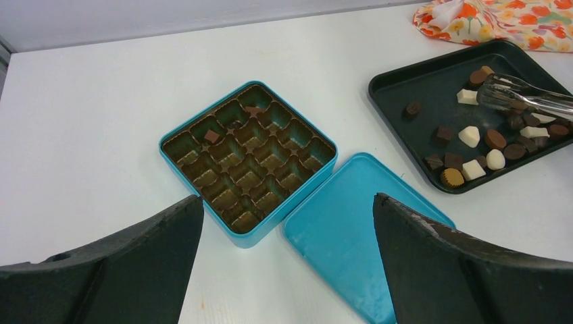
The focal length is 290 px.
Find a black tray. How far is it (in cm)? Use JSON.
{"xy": [426, 82], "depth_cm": 54.2}
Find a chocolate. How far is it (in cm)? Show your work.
Position in the image: (494, 138)
Endpoints: (486, 133), (503, 147)
Apparent span = sqrt((503 - 486)**2 + (147 - 133)**2) = 22 px
True span ~ 3.3 cm
Depth = focal length * true span / apparent span = 290 * 3.3 / 22 = 43.5 cm
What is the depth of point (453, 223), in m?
0.407
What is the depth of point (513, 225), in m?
0.417
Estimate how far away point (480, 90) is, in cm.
51.2
